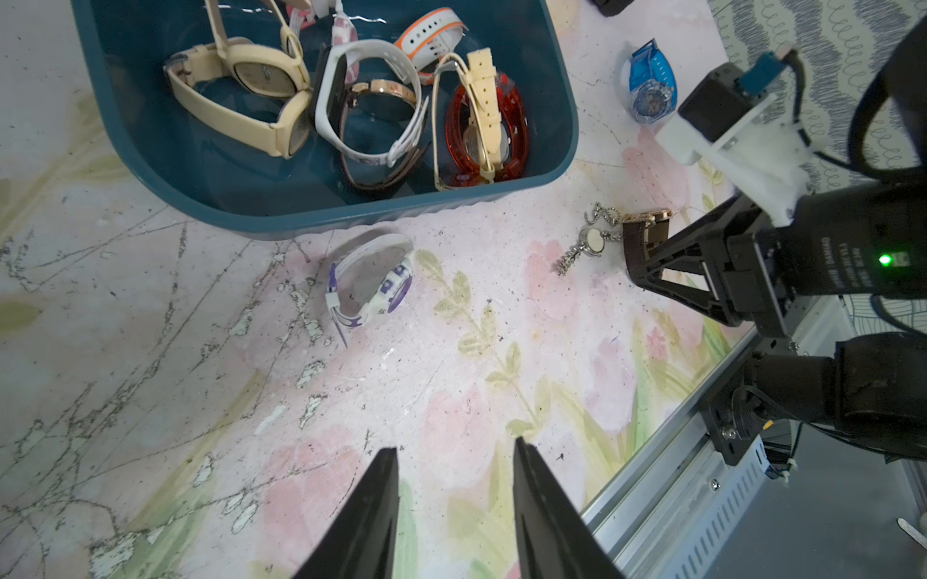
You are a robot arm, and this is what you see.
In the left-right direction, the purple-and-white watch is displaced from the claw by 0.04 m to the left.
In the gripper's forward direction, the gap from the tips to the purple-and-white watch measures 0.11 m.
